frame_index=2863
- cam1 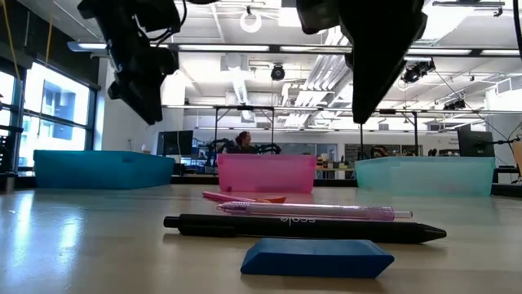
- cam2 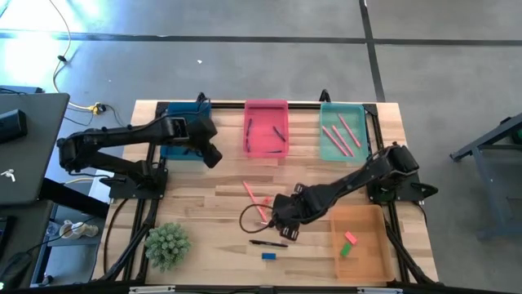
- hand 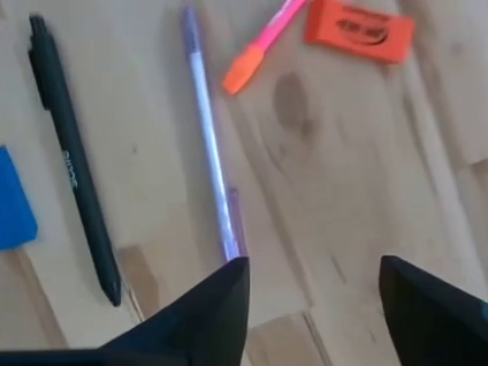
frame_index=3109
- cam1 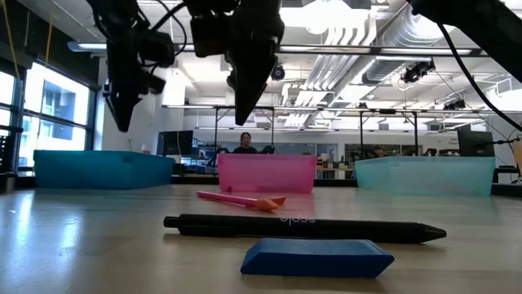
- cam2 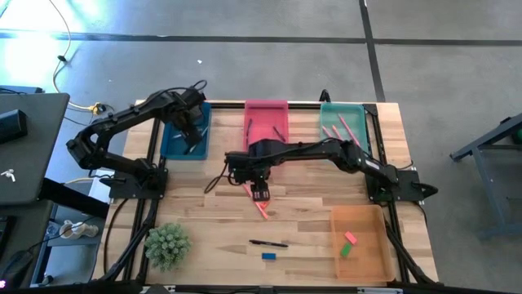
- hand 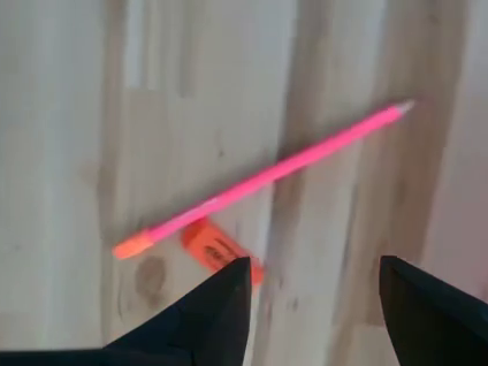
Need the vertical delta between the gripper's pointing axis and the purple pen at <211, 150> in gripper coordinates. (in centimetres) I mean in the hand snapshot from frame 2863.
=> 1.7 cm up.
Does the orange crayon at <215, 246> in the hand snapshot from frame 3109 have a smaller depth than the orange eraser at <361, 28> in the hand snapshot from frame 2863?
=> No.
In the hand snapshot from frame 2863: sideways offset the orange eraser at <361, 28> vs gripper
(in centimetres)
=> 2.7 cm right.
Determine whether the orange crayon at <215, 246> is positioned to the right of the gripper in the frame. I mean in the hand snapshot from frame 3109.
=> No.
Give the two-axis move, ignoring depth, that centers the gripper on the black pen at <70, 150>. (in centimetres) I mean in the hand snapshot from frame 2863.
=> 11.5 cm left / 1.8 cm up.
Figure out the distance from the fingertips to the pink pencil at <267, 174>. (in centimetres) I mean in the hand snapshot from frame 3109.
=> 10.4 cm.
